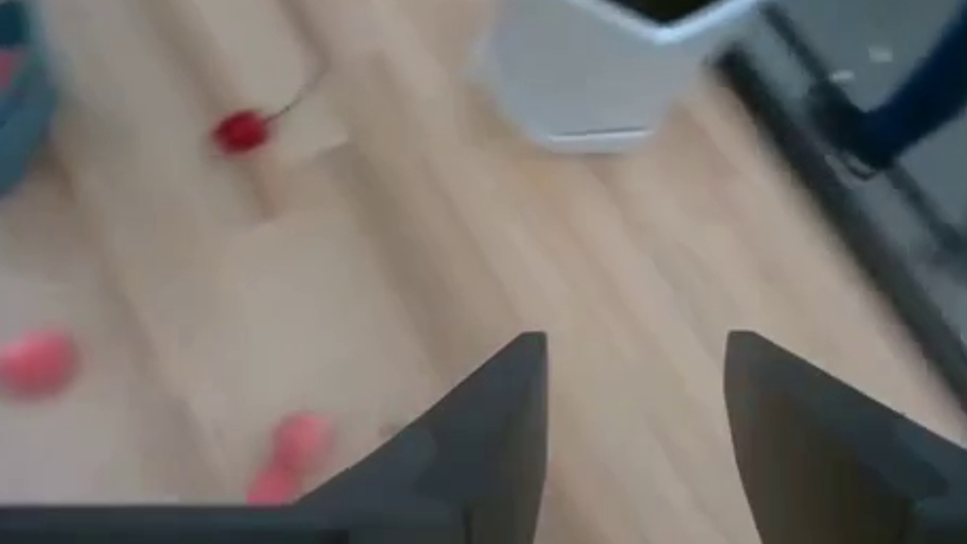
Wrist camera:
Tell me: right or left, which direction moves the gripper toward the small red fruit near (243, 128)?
left
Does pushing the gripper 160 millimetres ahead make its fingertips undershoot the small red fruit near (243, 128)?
yes
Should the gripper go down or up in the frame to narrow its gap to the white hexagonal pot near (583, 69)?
up
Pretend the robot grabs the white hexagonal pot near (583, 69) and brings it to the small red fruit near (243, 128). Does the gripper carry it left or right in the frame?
left
